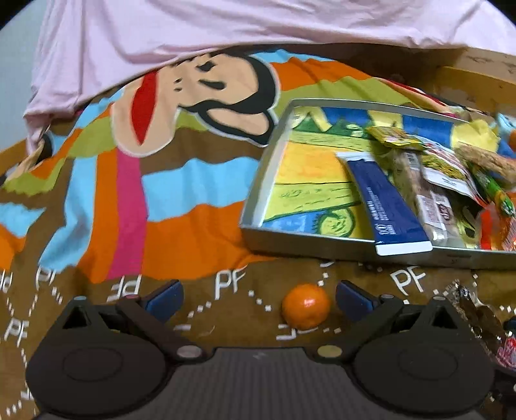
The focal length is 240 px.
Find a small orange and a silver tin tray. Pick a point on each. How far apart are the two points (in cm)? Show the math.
Small orange: at (305, 306), depth ≈ 14.9 cm
Silver tin tray: at (292, 243), depth ≈ 19.3 cm
Difference across the image ≈ 3.9 cm
Depth difference = 19.3 - 14.9 = 4.4 cm
Straight-line distance = √(difference across the image² + depth difference²) = √(3.9² + 4.4²) = 5.9 cm
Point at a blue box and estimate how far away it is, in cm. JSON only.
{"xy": [383, 200], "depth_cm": 18.8}
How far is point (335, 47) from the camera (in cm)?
47.0
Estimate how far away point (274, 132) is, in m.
0.282
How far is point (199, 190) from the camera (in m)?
0.253
